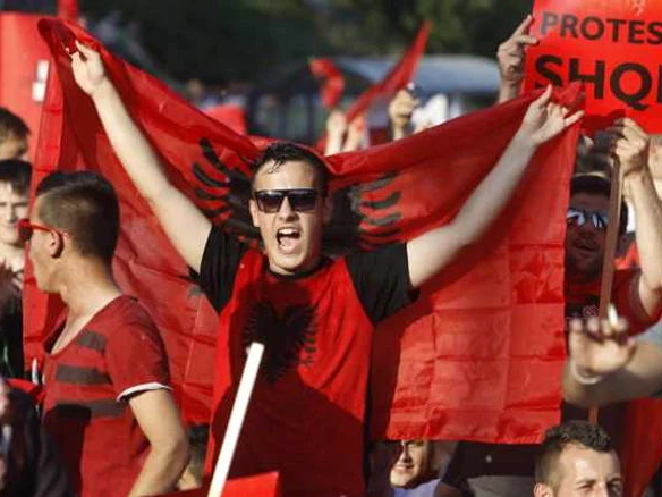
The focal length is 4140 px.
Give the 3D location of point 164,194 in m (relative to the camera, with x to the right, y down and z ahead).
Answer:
(-0.53, -0.17, 13.16)

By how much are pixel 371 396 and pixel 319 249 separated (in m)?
0.72

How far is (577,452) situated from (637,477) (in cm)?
145

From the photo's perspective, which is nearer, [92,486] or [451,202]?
[92,486]

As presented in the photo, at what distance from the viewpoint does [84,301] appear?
11868 millimetres

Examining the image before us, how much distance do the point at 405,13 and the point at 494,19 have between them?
2283mm

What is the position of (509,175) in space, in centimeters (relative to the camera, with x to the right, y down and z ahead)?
(57, -23, 1330)

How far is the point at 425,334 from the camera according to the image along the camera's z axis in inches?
539

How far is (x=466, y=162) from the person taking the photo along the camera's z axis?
14062 millimetres

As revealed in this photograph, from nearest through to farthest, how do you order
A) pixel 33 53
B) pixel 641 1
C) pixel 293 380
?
pixel 293 380 → pixel 641 1 → pixel 33 53

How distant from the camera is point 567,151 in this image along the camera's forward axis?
13928 mm

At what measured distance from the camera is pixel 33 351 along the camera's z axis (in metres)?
13.9

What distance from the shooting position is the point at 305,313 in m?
12.7

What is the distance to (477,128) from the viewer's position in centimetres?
1394

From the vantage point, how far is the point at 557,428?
13585 mm

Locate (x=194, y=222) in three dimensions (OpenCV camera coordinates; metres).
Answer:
(-0.43, -0.08, 13.09)

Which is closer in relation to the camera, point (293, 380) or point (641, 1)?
point (293, 380)

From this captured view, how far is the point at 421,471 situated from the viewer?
1555cm

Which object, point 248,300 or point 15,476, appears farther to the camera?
point 248,300

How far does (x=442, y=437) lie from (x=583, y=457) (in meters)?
0.50

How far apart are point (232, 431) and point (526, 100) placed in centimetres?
366

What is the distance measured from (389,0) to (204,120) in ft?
215

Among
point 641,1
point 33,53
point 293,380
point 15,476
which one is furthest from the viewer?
point 33,53
